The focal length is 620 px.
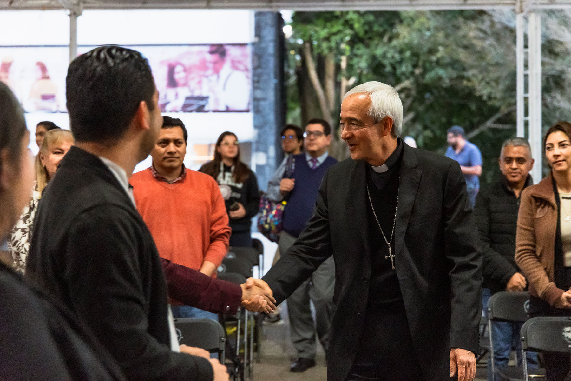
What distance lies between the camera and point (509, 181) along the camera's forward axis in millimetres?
5578

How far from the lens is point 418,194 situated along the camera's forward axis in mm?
2951

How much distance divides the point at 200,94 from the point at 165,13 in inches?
68.6

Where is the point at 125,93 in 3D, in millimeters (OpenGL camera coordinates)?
(-399, 242, -1549)

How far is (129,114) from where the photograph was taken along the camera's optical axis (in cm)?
157

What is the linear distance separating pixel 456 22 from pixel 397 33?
2644 mm

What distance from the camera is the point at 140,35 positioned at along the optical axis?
11000 millimetres

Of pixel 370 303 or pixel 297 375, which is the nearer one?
pixel 370 303

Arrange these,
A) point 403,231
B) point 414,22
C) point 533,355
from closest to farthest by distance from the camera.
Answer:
point 403,231, point 533,355, point 414,22

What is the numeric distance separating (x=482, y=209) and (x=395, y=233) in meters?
3.02

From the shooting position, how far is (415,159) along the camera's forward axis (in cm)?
301

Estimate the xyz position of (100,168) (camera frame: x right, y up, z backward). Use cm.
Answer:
(-45, 5, -152)

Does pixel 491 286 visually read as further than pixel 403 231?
Yes

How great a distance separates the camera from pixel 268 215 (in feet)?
21.6

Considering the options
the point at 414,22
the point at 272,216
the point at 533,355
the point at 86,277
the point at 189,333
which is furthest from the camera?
the point at 414,22

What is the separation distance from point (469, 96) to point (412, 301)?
1756cm

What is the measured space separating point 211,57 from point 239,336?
270 inches

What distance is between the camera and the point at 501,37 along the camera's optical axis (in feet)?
49.8

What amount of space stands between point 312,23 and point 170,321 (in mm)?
18087

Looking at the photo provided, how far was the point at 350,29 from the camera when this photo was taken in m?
18.8

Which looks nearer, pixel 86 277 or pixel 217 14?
pixel 86 277

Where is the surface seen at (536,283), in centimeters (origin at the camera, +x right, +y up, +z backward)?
(169, -63, -420)

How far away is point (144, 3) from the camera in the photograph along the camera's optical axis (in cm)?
726
